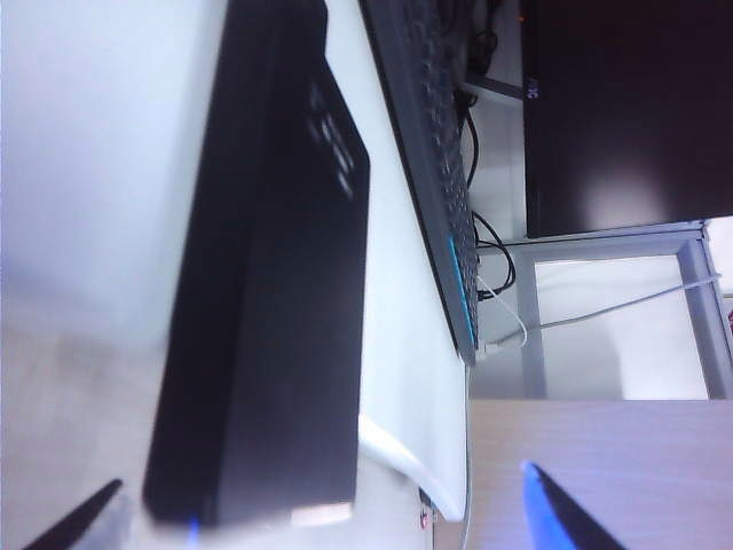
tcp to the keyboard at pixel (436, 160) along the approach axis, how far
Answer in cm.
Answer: About 26.5 cm.
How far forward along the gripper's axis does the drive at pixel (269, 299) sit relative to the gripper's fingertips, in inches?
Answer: About 1.0 in.
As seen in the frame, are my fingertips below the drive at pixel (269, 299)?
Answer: Yes.
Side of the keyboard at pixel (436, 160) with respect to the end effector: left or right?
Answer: Right.
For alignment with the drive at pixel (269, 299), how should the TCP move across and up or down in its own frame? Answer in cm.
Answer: Left by 1.2 cm / up by 2.4 cm.
